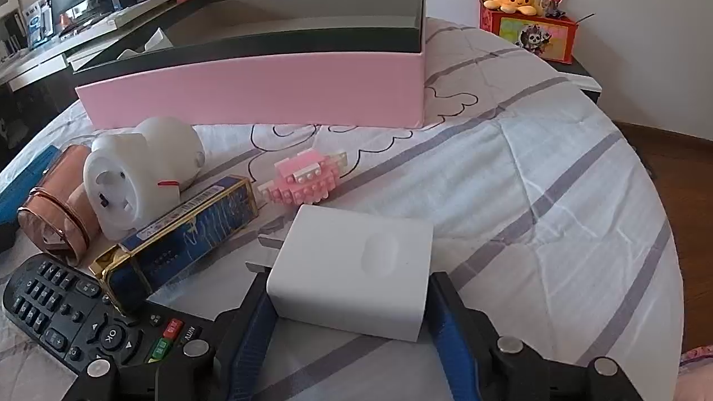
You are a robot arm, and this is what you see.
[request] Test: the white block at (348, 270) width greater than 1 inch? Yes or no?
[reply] Yes.
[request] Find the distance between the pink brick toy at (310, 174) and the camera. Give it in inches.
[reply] 5.7
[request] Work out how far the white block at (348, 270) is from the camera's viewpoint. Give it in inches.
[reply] 4.1
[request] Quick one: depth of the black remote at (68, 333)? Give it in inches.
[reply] 3.7
